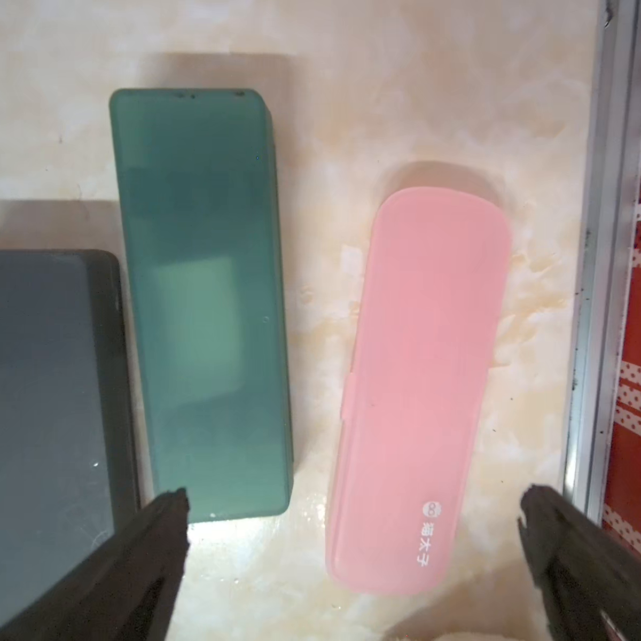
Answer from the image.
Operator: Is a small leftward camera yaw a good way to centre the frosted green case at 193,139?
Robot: yes
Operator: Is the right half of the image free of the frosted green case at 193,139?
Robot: yes
